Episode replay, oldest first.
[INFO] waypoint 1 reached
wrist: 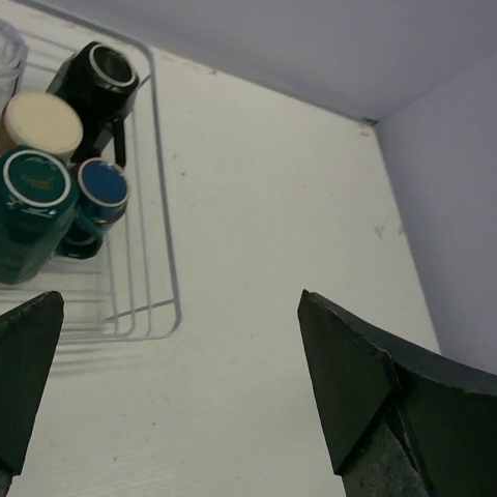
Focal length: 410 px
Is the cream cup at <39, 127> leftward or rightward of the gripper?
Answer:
left
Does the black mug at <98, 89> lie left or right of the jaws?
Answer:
left
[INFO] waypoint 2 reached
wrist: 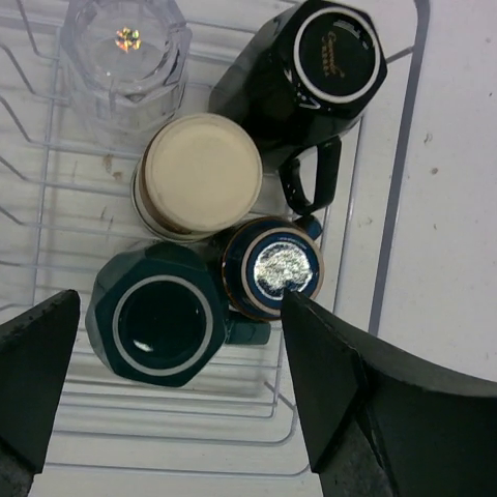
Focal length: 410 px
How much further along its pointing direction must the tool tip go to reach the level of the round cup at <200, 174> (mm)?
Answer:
94 mm
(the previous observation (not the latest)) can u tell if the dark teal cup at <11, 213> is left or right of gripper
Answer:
left
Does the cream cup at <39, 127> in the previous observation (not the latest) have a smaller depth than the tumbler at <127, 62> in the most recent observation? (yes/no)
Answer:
no
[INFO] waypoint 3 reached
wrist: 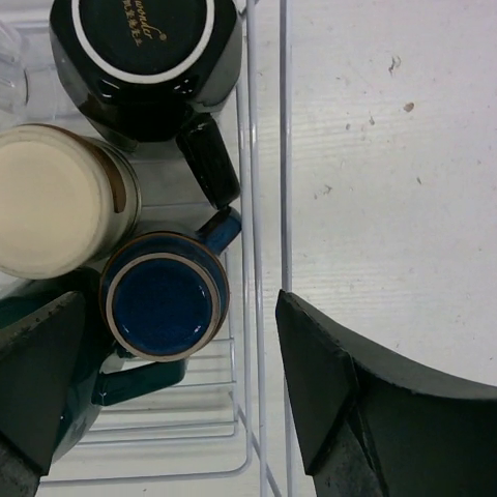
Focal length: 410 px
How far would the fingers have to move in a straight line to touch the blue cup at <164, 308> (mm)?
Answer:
33 mm
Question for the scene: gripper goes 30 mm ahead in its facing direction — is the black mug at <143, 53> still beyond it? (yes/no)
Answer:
yes
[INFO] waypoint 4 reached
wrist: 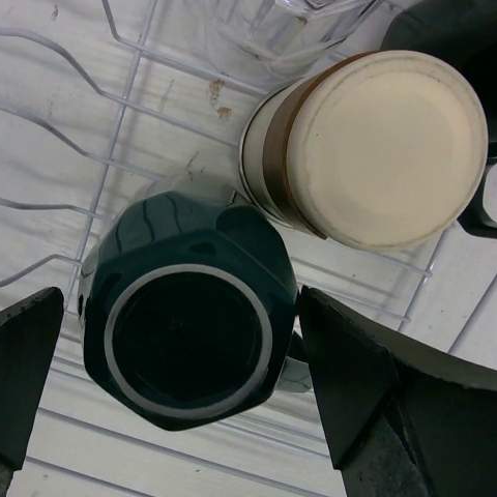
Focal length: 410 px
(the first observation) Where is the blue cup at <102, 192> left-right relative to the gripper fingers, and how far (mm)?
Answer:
left 76 mm
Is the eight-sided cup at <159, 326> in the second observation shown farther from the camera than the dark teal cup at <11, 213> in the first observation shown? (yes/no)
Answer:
no
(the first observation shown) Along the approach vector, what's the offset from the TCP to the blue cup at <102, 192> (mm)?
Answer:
197 mm
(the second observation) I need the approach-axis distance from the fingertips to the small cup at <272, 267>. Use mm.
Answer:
66 mm
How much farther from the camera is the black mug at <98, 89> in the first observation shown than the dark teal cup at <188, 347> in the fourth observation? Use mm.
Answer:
257 mm
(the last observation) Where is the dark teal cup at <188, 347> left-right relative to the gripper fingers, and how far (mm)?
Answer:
right 5 mm
